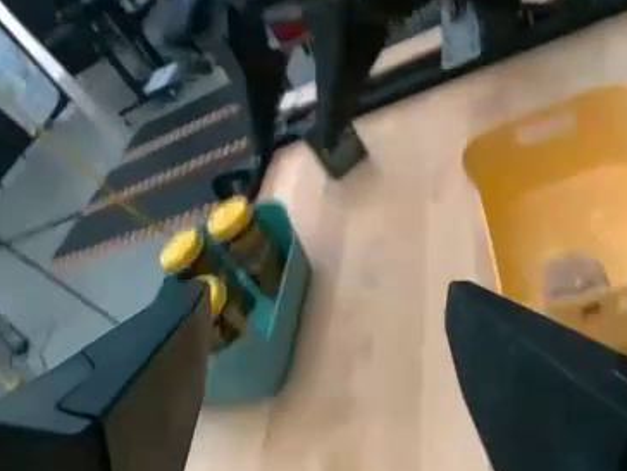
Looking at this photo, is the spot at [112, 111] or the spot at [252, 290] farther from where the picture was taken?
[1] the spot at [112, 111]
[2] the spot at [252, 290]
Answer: 1
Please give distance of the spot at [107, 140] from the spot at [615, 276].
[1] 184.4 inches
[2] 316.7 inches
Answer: 1
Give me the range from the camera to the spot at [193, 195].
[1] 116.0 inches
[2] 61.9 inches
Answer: 1
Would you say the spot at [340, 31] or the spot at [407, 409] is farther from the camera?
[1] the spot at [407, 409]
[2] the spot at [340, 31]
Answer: 1
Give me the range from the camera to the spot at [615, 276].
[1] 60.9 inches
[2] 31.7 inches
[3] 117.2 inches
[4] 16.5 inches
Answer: 4
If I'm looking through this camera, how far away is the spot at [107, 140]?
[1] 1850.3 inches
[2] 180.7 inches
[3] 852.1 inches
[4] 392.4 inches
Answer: 2
